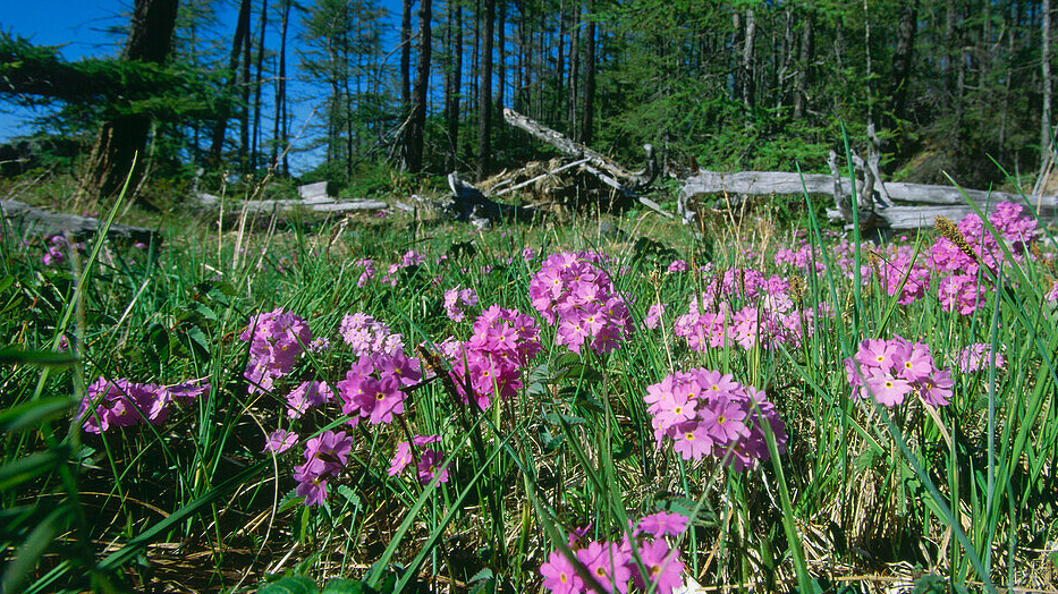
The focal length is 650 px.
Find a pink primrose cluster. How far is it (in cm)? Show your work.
Pixel: (618, 563)
Edges: (546, 585), (686, 528)
Size in pixels = √((686 - 546)² + (585 - 528)²) = 151 px
Physical size ≈ 5.5 cm
Depth = focal length × physical size / size in pixels = 650 × 5.5 / 151 = 23.7 cm
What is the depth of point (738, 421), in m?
0.258
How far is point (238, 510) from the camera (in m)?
0.351
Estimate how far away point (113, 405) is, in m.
0.351
